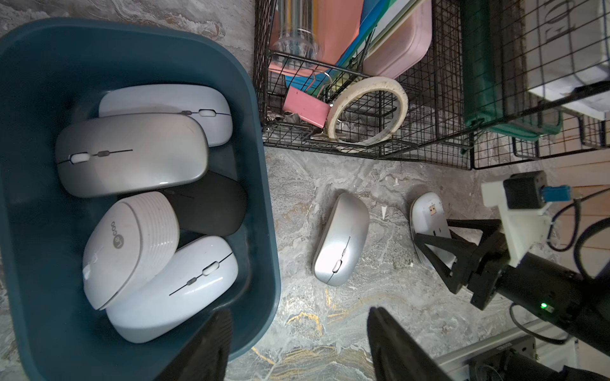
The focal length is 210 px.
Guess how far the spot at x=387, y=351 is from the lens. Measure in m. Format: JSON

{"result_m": 0.074}

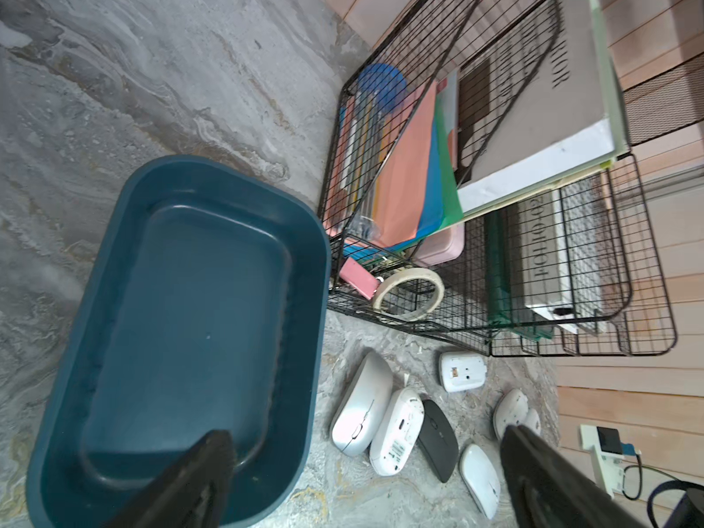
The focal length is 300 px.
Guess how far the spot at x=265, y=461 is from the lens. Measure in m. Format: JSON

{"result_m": 0.259}

